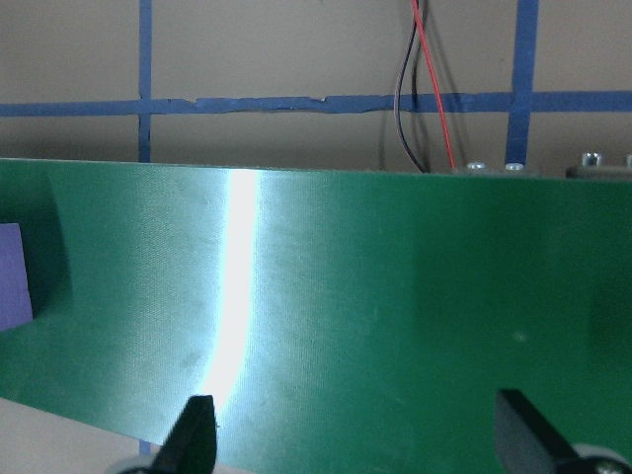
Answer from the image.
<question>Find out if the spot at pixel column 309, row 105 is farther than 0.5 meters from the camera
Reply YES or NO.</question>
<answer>NO</answer>
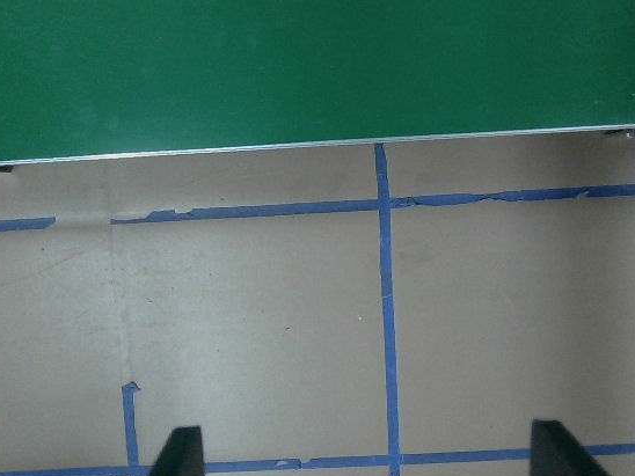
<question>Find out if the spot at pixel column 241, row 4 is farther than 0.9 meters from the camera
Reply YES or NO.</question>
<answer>NO</answer>
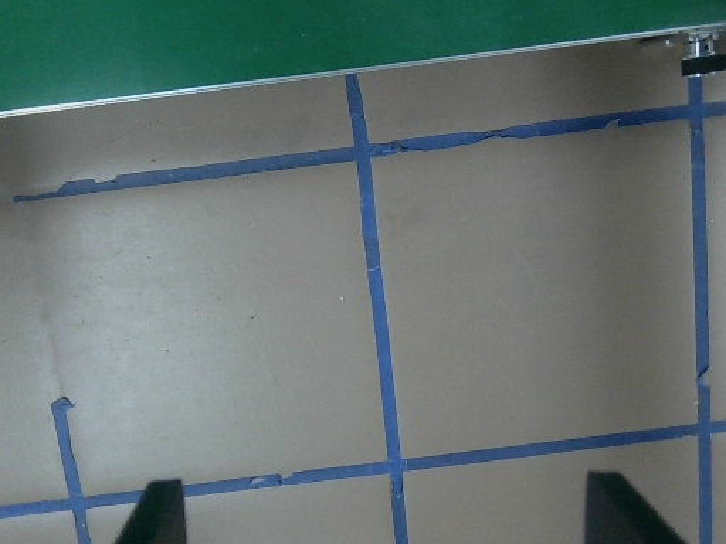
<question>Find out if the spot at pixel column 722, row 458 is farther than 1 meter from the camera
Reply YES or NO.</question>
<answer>NO</answer>
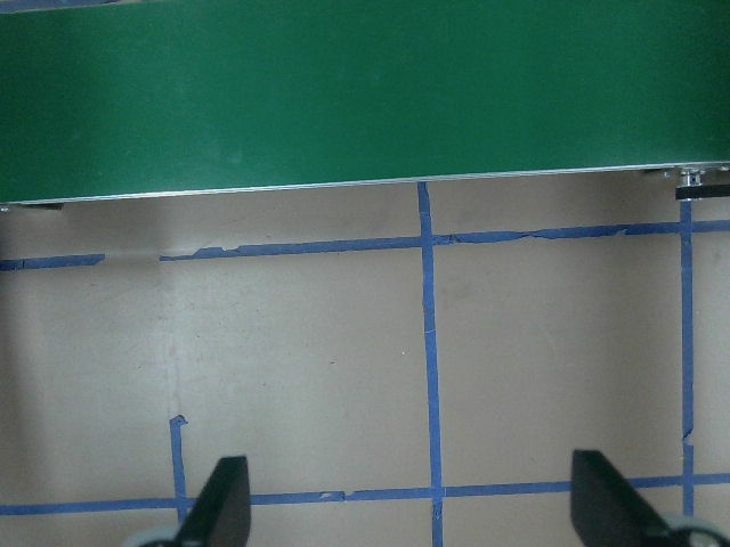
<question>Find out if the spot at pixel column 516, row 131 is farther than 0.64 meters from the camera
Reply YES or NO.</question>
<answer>NO</answer>
